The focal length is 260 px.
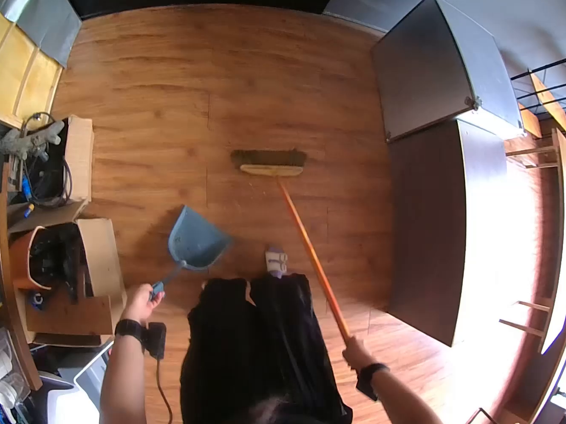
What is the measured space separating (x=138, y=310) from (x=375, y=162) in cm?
129.1

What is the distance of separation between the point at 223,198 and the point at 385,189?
857mm

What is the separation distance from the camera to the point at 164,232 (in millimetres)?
1142

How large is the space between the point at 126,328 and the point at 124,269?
897mm

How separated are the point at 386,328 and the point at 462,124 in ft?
3.981

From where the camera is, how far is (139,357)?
0.346 m

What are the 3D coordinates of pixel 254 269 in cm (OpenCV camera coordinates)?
(-13.3, 26.7, 119.8)

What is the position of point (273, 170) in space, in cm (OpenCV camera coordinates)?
(-4.6, -19.6, 122.4)

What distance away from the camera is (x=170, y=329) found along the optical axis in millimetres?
1125

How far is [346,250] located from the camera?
132.6cm

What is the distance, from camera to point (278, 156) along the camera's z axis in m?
1.270

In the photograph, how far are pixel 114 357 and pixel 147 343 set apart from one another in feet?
0.258

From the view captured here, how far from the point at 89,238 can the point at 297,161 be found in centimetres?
99.6

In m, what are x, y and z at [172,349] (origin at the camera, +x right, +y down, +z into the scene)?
(-0.553, 0.699, 1.106)

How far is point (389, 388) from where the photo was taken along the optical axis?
0.349 m

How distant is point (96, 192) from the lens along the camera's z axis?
1.041 meters

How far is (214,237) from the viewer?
1196 mm

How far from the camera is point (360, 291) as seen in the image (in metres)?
1.357
